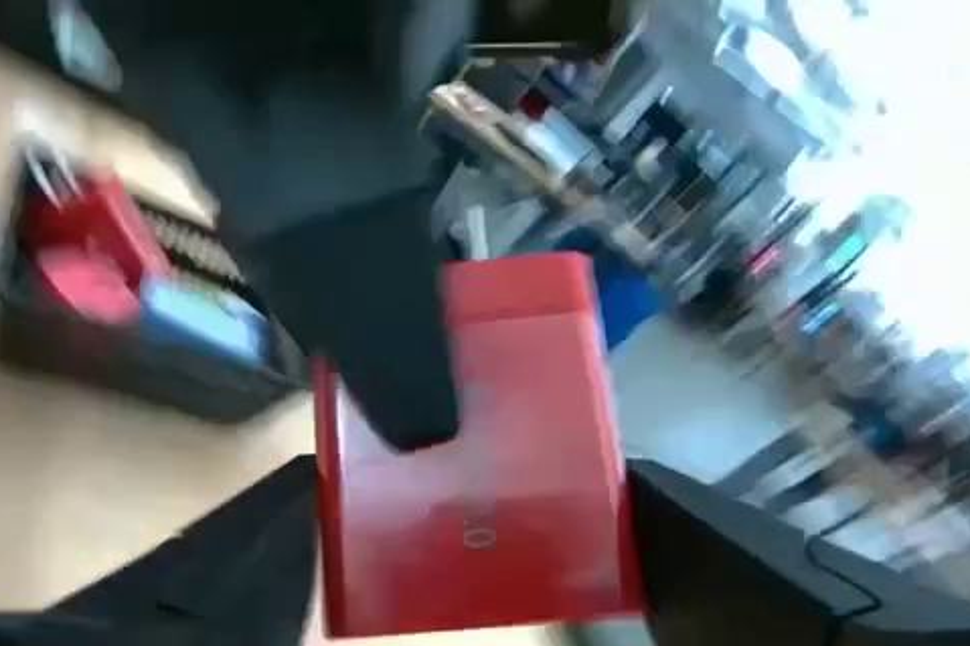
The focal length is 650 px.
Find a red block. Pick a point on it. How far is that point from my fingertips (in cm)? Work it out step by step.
Where the fingertips would meet: at (466, 479), depth ≈ 10.9 cm
Red block: at (476, 527), depth ≈ 8.7 cm
Forward = object depth − fingertip depth = 8.7 − 10.9 = -2.2 cm
Right of the fingertips ≈ -0.1 cm
Down from the fingertips ≈ 0.3 cm
Distance = √(forward² + right² + down²) = √((-2.2)² + (-0.1)² + 0.3²) = 2.2 cm
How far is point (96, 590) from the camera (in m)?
0.06
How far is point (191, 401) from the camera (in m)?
0.32
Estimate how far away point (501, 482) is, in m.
0.09
